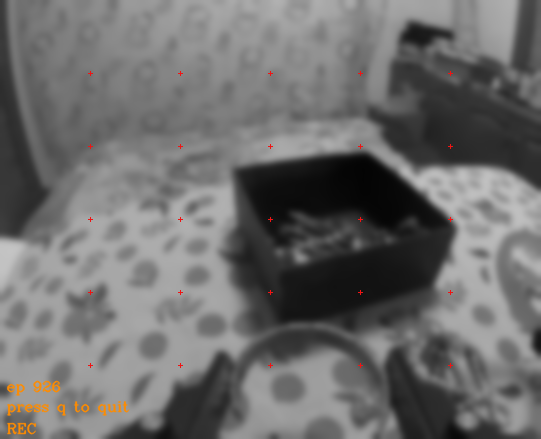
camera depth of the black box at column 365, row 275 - 0.193 metres
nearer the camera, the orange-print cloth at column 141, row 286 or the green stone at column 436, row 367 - the green stone
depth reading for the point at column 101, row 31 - 1.545 metres
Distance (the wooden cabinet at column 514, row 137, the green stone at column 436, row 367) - 1.548 metres
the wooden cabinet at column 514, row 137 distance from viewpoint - 1.203 metres
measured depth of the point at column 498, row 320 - 0.194 metres
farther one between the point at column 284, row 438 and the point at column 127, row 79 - the point at column 127, row 79
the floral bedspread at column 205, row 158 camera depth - 1.173 metres
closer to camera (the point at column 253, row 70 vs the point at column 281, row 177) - the point at column 281, row 177
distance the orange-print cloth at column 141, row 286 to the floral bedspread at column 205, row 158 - 0.981 metres
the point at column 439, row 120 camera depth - 1.709 metres
